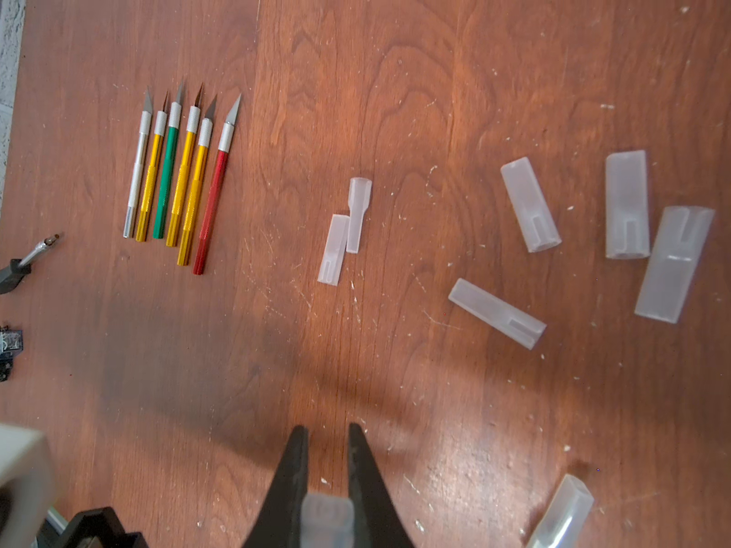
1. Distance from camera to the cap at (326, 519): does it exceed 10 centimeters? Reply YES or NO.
NO
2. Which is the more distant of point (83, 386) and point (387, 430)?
point (83, 386)
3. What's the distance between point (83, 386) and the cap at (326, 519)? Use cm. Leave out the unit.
36.5
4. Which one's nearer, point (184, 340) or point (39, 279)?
point (184, 340)
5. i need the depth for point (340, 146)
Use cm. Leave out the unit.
19.4
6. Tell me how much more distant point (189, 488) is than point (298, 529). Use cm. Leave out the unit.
16.2
